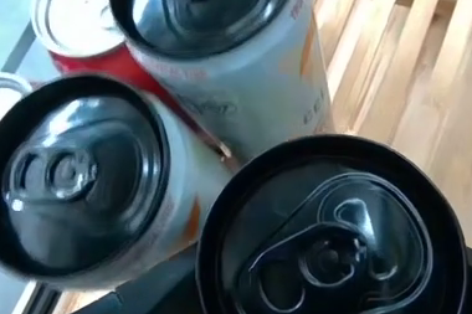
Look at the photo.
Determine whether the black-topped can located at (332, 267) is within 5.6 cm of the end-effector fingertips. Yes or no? Yes.
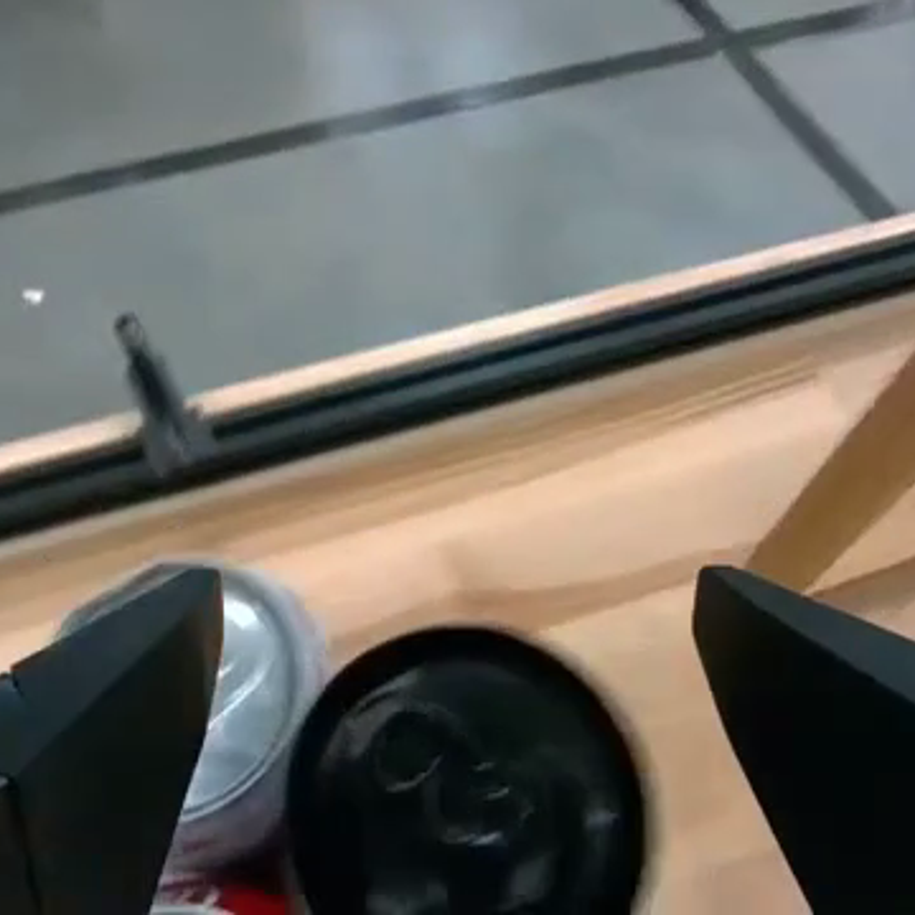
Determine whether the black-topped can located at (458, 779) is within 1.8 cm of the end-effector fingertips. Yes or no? No.
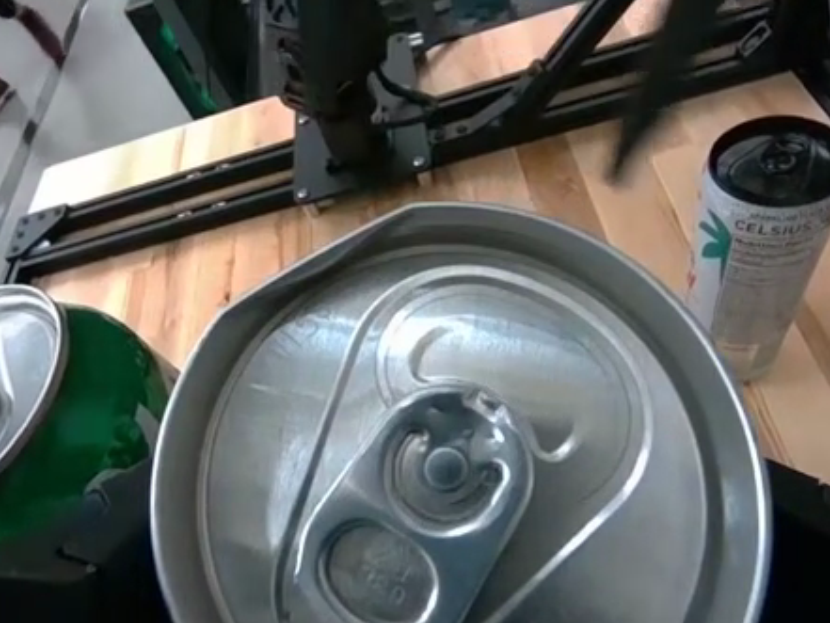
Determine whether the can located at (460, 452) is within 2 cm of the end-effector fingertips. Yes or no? No.
